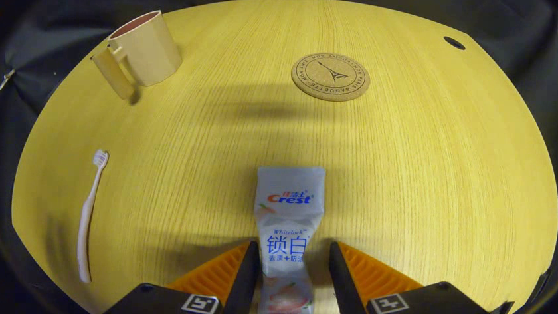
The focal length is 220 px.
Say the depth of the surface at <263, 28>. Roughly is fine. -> Roughly 29 cm
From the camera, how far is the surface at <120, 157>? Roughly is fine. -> Roughly 18 cm
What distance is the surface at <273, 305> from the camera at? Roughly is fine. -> Roughly 10 cm
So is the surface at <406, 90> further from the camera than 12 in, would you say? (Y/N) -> N
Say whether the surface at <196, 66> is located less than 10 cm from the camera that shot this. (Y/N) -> N
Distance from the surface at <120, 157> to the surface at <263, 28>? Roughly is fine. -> Roughly 29 cm
